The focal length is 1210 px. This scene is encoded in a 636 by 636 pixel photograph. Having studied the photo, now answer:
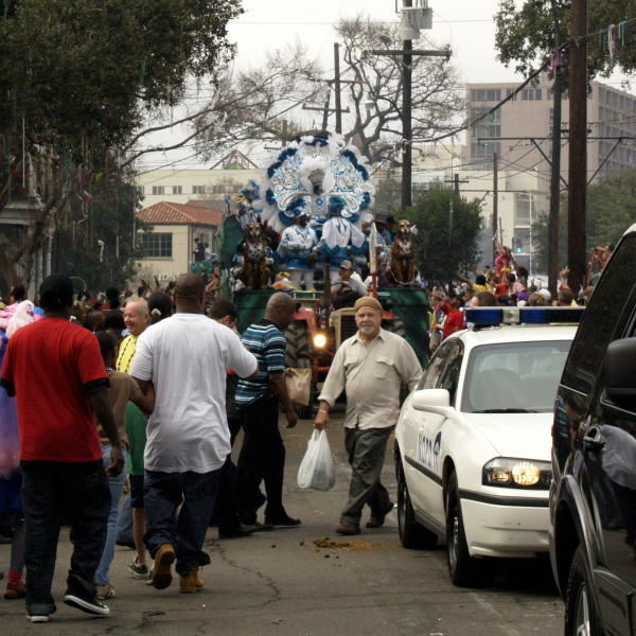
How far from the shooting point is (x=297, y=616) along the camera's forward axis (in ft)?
21.1

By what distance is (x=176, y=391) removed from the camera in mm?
6816

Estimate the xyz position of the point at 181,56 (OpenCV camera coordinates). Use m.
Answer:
(-2.48, -4.75, 21.97)

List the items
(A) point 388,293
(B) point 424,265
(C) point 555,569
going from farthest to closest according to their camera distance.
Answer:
(B) point 424,265
(A) point 388,293
(C) point 555,569

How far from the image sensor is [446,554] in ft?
26.0

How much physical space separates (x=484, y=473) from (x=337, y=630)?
3.81 feet

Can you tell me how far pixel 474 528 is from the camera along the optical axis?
6.49 metres

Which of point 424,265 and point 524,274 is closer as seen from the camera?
point 524,274

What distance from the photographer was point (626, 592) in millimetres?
3480

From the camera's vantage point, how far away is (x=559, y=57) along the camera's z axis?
23.5 m

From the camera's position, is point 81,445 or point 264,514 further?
point 264,514

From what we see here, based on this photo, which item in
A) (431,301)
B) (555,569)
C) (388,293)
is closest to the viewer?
(555,569)

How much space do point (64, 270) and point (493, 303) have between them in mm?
38832

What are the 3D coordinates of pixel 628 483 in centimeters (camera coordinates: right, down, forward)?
(88, 47, 343)

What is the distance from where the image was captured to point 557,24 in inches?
942

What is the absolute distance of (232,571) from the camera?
7.69 m

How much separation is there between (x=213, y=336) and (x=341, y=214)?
1169 centimetres

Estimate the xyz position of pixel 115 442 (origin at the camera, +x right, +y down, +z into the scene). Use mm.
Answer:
(-1064, 653, 6336)

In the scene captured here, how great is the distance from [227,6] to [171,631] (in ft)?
62.1

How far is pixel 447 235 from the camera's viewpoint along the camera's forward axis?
42.8 m

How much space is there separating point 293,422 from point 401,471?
0.88m

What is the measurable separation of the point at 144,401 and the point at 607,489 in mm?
3574

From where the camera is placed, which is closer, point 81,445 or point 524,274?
point 81,445
